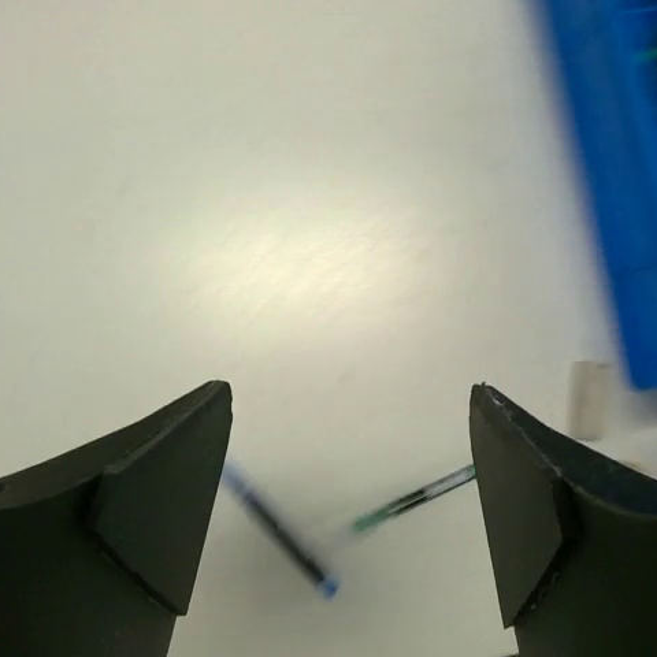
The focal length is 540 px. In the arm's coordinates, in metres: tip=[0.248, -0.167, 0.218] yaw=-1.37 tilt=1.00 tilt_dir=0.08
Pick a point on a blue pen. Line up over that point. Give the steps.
Blue pen: at (327, 585)
Spot straight below the gripper: (303, 391)
Error right in the picture ≈ 0.018 m
Error up in the picture ≈ -0.125 m
Picture right, in the arm's axes = (cos(yaw), sin(yaw)) = (cos(-1.37), sin(-1.37)) = (0.199, -0.980)
Picture up, in the arm's axes = (-sin(yaw), cos(yaw)) = (0.980, 0.199)
Move = error right × picture right + error up × picture up = 0.018 × (0.199, -0.980) + (-0.125) × (0.980, 0.199) = (-0.119, -0.043) m
Goal = tip + move = (0.248, -0.167) + (-0.119, -0.043) = (0.129, -0.210) m
Length of the move = √((-0.119)² + (-0.043)²) = 0.127 m
Lined up before moving (within 0.02 m)? 0.127 ≥ 0.02, so no
